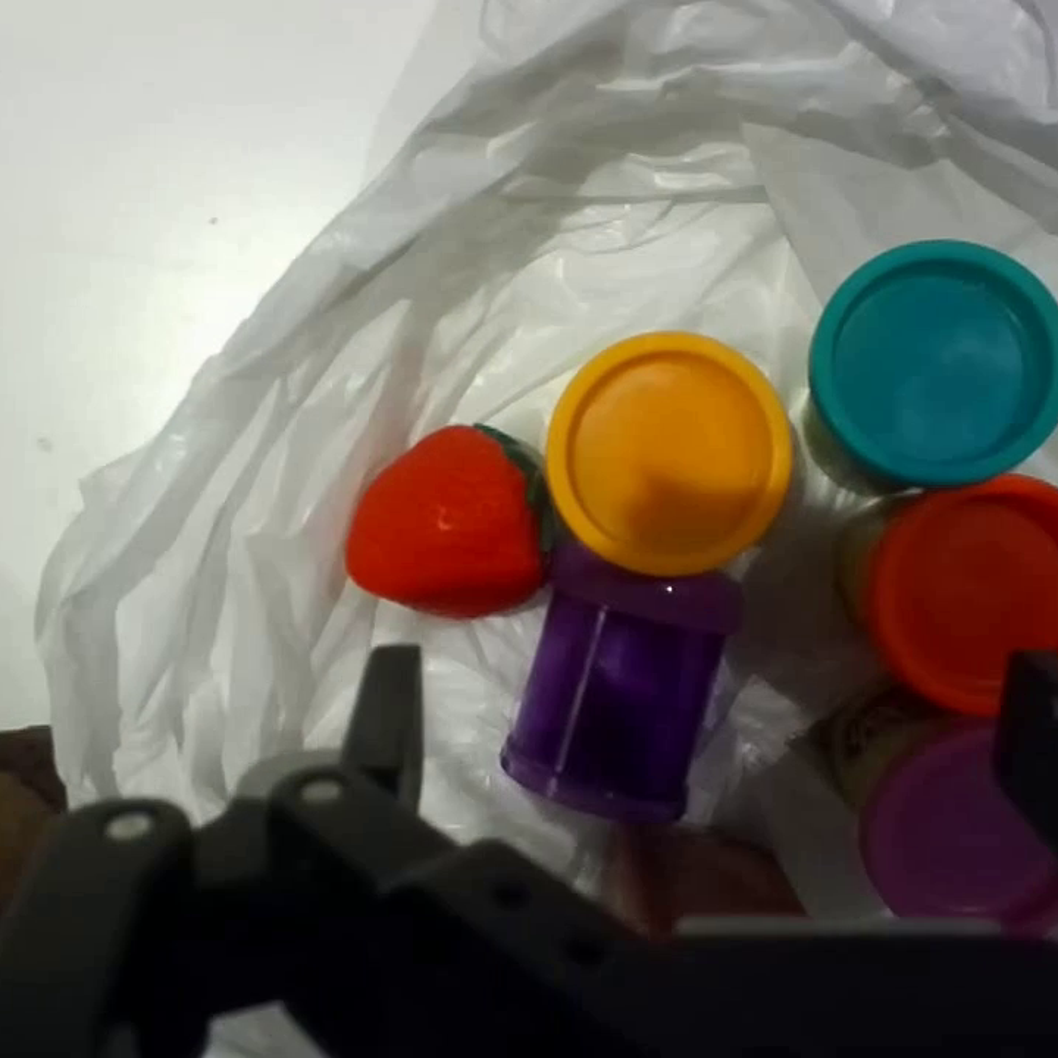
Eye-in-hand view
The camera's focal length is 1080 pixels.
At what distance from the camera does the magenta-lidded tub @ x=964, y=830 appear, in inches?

It's about 9.2 inches away.

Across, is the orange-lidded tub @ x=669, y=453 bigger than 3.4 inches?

no

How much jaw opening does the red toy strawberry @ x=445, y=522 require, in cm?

It's about 4.3 centimetres across.

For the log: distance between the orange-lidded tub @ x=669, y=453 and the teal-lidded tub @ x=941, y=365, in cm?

Looks like 5.9 centimetres.

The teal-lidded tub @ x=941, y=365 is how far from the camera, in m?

Depth: 0.225 metres.

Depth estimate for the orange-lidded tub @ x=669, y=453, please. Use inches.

Roughly 8.9 inches.

